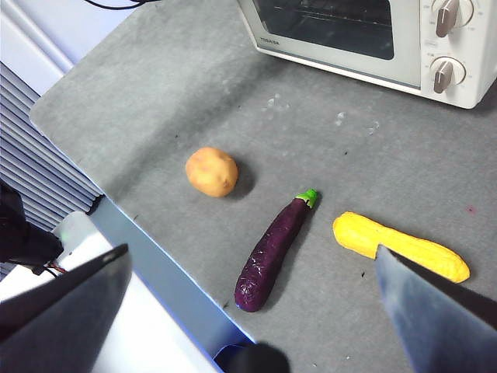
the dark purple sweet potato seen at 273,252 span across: 3.4 cm.
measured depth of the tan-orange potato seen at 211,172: 45.7 cm.
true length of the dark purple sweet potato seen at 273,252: 15.3 cm.
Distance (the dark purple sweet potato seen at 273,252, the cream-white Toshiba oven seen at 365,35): 28.1 cm.
